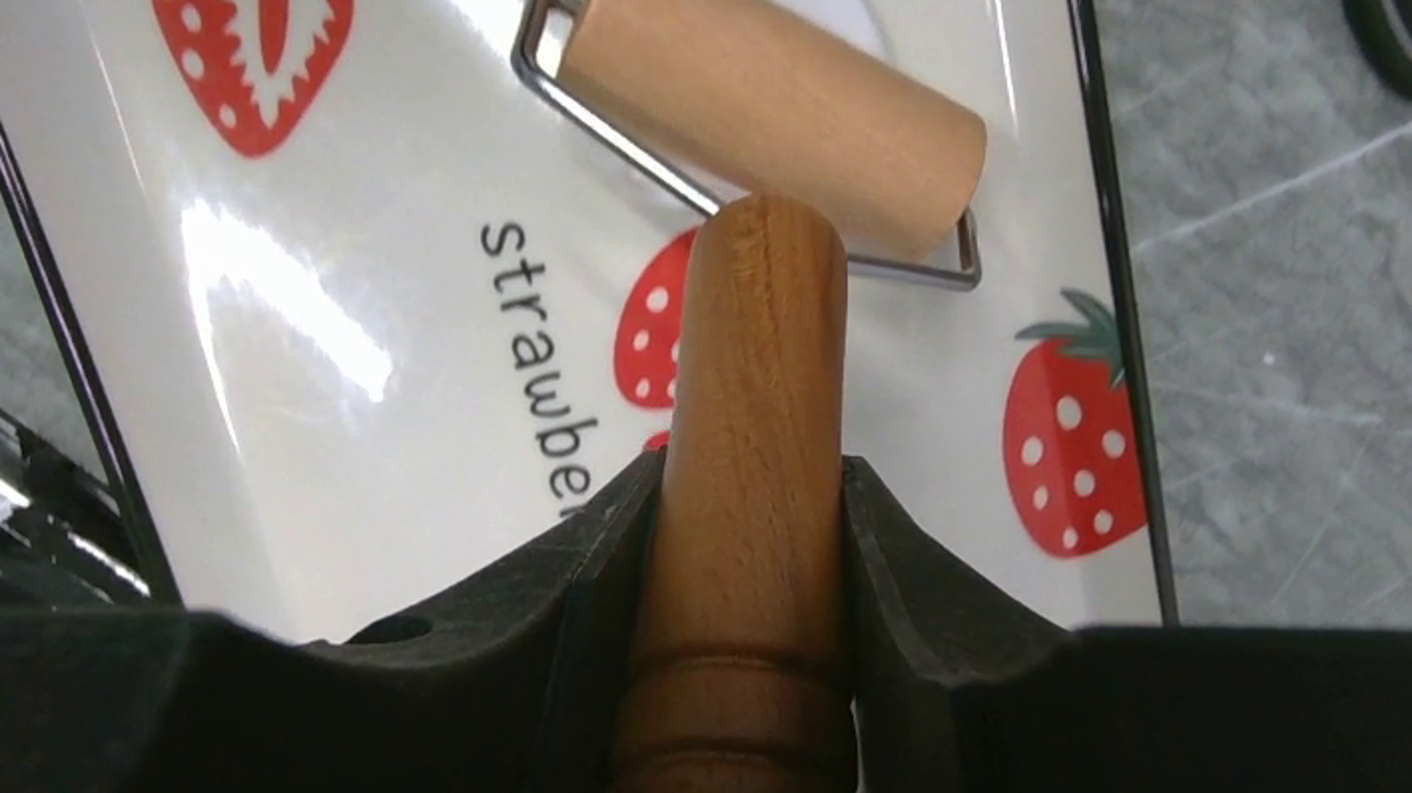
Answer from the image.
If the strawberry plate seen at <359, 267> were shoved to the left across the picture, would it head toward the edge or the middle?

The edge.

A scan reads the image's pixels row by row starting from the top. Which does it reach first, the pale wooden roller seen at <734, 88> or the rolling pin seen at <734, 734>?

The pale wooden roller.

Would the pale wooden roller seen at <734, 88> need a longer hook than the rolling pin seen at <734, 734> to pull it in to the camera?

Yes.

